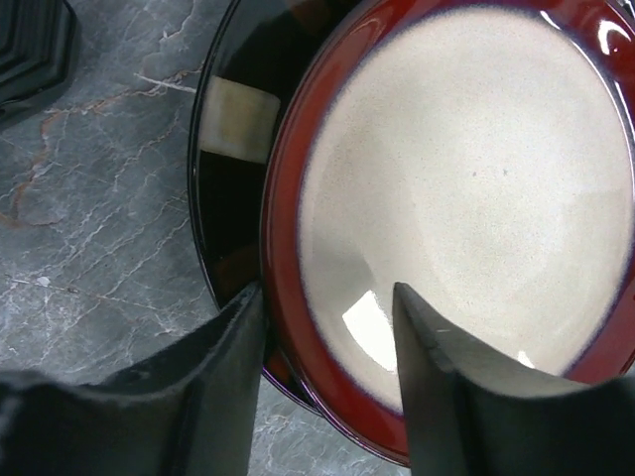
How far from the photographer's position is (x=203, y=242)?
14.3 cm

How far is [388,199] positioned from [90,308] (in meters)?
0.115

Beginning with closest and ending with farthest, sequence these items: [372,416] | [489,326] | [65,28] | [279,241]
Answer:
[65,28]
[279,241]
[372,416]
[489,326]

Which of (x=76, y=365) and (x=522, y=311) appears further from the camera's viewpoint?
(x=522, y=311)

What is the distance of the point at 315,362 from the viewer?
0.484 feet

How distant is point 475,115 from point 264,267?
4.11 inches

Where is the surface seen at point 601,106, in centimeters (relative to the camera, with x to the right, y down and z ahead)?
(12.8, -5.9, 18.5)

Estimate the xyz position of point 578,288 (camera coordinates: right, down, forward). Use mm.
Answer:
(126, 24, 199)

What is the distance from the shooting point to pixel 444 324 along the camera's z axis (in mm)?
102

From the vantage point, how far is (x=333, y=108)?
0.148 meters

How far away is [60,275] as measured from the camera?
0.493ft

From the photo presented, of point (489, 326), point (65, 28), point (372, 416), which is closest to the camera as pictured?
point (65, 28)

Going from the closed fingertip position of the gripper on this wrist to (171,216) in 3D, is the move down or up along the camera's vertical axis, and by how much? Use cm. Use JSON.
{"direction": "up", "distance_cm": 2.7}

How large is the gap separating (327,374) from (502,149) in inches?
4.55

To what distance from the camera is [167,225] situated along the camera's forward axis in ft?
0.522

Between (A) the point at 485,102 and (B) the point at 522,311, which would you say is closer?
(A) the point at 485,102

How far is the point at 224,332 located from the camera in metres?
0.098

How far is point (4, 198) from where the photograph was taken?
141mm

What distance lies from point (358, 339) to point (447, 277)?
0.154 feet

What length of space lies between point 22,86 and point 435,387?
10.9cm

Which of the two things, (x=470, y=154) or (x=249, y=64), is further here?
(x=470, y=154)

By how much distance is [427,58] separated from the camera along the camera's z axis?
0.157 metres

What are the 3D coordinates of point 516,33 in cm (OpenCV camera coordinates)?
(7.9, -8.2, 16.6)

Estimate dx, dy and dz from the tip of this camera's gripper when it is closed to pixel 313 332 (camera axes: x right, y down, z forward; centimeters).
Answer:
(-0.8, 1.4, 0.3)

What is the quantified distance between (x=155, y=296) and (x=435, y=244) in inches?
4.36

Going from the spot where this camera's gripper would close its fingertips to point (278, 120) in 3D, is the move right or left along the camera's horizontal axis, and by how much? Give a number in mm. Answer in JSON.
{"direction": "left", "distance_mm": 19}

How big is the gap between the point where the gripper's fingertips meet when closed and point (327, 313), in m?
0.014
